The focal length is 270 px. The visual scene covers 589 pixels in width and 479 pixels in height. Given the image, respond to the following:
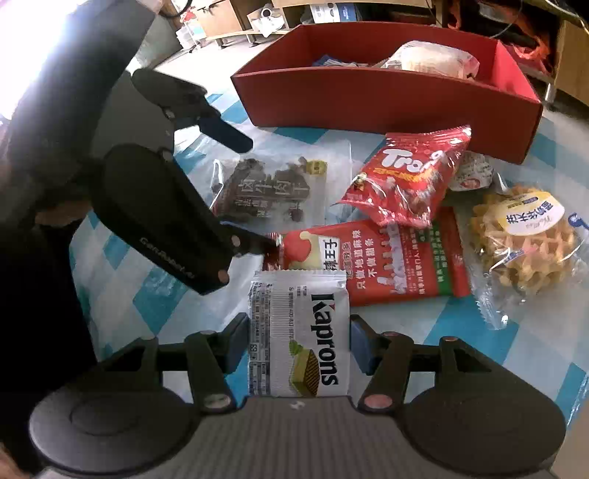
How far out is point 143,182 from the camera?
0.110 m

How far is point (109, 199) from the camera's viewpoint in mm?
91

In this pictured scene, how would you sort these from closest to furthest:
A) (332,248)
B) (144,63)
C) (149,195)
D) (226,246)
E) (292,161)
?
(149,195) < (226,246) < (332,248) < (292,161) < (144,63)

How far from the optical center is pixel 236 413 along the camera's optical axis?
0.052 m

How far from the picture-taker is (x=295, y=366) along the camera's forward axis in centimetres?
12.9

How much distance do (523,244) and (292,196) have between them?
17.3cm

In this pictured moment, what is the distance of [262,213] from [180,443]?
0.188 meters

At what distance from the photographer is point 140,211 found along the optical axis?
0.342ft

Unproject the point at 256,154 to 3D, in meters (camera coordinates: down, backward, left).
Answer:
(-0.100, -0.258, 0.040)

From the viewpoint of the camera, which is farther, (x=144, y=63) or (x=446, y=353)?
(x=144, y=63)

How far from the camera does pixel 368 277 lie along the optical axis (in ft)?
0.534

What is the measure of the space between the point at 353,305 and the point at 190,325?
12.3cm

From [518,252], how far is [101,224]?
441 millimetres

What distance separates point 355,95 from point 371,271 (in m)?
0.150

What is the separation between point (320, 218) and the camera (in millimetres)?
201

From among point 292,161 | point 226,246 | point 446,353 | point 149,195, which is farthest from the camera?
point 292,161

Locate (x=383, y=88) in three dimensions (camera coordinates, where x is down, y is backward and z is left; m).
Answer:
(-0.134, -0.183, -0.070)

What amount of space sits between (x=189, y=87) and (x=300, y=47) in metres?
0.226

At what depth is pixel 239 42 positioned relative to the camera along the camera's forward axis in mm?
1409

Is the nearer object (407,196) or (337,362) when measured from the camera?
(337,362)

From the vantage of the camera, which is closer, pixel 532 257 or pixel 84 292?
pixel 532 257

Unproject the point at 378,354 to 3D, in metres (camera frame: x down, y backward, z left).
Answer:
(0.036, -0.092, -0.030)

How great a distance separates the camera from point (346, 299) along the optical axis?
0.135 metres
